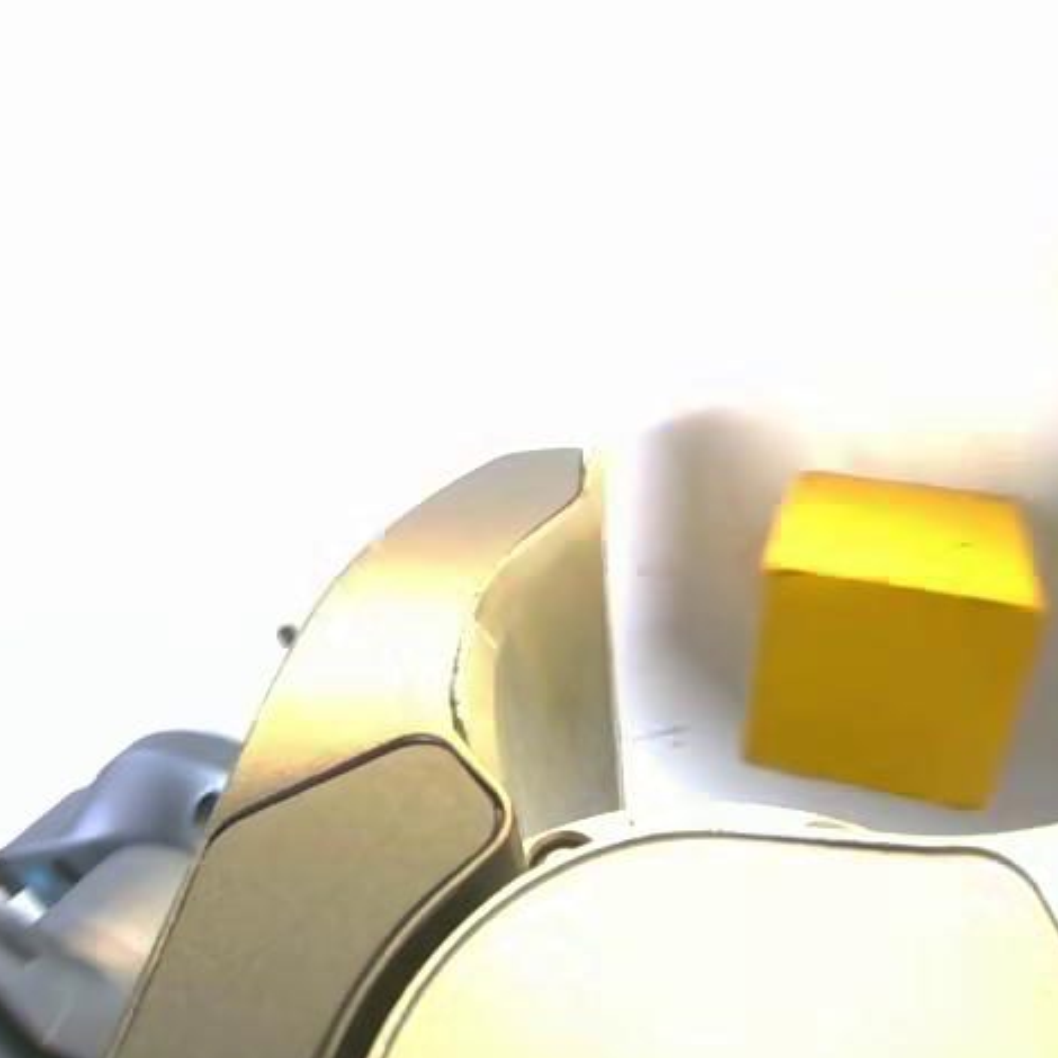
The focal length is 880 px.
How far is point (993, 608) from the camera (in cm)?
12.8
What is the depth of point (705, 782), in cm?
21.1
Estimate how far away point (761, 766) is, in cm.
15.4
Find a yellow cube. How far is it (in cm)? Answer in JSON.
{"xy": [903, 608], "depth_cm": 13.2}
